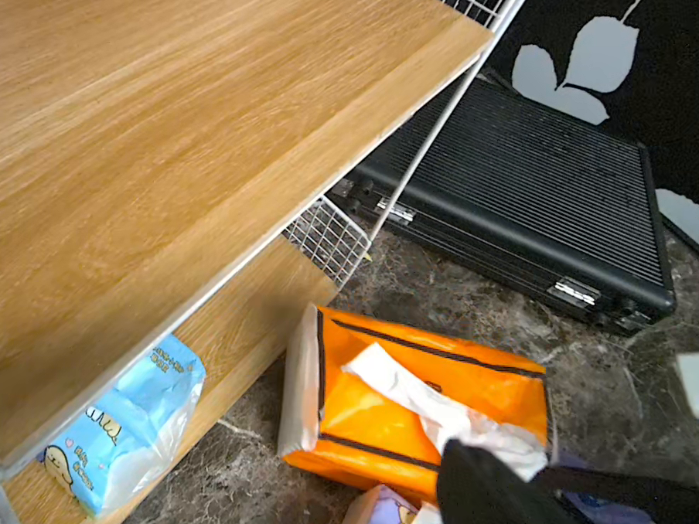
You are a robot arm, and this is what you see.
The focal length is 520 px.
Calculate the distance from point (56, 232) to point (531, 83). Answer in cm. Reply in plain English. Just about 77.4 centimeters.
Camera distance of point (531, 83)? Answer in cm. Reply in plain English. The camera is 81.0 centimeters from point (531, 83).
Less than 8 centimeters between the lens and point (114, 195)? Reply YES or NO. NO.
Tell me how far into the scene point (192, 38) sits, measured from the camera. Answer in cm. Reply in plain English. I'd estimate 21.7 centimeters.
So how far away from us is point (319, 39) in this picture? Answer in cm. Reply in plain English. It's about 24.3 centimeters away.
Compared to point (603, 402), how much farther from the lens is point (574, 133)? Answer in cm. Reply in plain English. About 8.7 centimeters.
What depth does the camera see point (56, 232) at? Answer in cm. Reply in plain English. I'd say 15.1 centimeters.
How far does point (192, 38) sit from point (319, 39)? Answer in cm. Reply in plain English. I get 6.1 centimeters.
